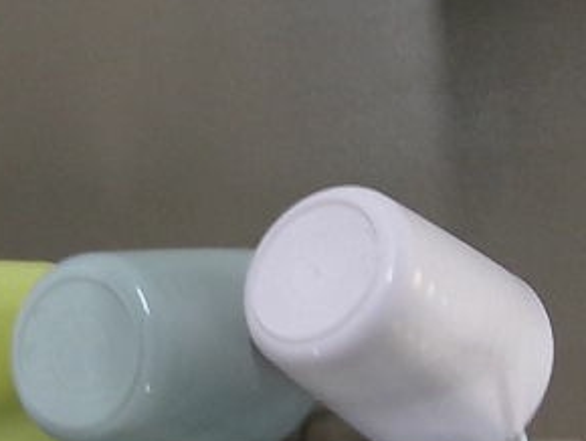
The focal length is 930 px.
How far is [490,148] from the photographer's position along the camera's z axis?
0.429 meters

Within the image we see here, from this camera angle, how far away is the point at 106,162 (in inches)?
18.11

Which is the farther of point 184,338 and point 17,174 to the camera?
point 17,174

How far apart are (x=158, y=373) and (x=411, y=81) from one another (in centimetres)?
23.2

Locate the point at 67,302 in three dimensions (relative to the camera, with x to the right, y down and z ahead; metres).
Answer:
(-0.064, 0.024, 0.272)

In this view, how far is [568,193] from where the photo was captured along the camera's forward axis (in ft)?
1.366

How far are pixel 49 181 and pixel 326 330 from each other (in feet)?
0.806

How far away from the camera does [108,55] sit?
18.74 inches

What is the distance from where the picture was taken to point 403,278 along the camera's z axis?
257 millimetres

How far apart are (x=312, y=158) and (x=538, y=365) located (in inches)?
7.38

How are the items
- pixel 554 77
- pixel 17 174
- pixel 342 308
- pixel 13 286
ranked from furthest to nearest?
pixel 17 174, pixel 554 77, pixel 13 286, pixel 342 308

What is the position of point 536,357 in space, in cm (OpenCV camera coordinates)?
(7.6, 4.2, 28.4)

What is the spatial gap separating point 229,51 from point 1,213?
135 mm

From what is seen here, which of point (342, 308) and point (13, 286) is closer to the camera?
point (342, 308)

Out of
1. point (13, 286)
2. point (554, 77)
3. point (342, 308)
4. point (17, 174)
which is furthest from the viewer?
point (17, 174)

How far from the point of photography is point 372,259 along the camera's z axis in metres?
0.259

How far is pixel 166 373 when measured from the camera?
0.858 feet

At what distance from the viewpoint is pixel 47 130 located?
0.470 m

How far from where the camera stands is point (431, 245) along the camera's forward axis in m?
0.266

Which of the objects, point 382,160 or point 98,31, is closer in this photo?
point 382,160

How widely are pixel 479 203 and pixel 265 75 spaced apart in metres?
0.121

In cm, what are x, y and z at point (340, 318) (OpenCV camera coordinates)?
(1.3, 2.7, 25.7)

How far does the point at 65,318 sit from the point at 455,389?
0.374ft
